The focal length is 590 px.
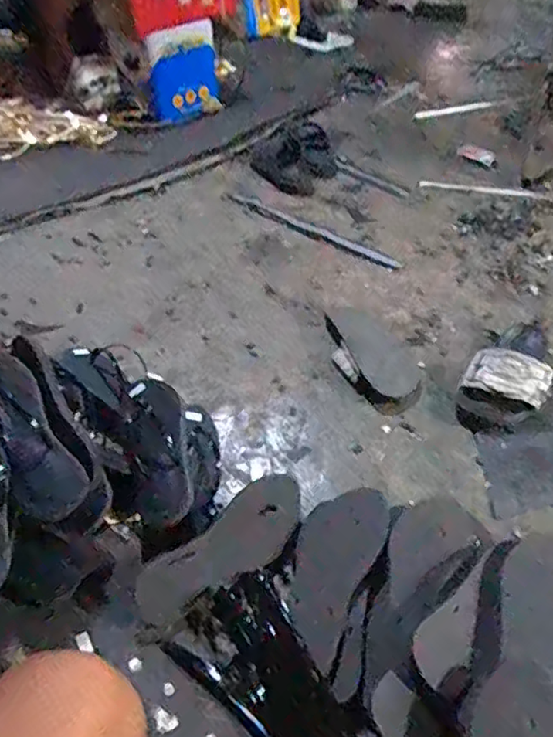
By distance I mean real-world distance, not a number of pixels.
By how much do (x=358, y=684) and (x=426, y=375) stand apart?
1.583 feet

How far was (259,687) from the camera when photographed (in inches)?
23.27

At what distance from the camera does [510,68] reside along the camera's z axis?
2.019 meters

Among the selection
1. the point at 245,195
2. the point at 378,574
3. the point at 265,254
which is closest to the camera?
the point at 378,574

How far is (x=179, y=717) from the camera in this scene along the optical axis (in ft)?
1.873

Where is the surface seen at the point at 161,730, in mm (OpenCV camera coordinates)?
(-109, 343, 559)

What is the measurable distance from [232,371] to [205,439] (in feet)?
0.619

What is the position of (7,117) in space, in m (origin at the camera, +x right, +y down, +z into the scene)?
(-0.710, -0.663, 1.556)

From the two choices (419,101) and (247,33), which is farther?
(247,33)

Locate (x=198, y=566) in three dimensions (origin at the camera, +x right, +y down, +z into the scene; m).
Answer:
(-0.086, 0.218, 0.650)

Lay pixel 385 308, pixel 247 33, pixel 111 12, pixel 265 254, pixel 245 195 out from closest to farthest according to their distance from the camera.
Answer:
pixel 385 308 → pixel 265 254 → pixel 245 195 → pixel 111 12 → pixel 247 33

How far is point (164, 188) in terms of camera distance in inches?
56.42

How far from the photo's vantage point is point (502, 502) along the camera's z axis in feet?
2.511

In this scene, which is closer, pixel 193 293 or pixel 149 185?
pixel 193 293

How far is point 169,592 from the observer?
0.636m

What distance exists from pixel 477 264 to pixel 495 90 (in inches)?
39.25

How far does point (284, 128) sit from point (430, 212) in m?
0.532

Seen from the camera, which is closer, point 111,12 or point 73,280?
point 73,280

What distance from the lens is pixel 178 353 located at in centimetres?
101.7

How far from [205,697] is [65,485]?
0.862 feet

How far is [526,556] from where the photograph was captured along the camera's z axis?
63.4 centimetres

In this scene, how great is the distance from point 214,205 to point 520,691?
3.723 ft

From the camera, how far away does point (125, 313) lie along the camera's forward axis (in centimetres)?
107.5
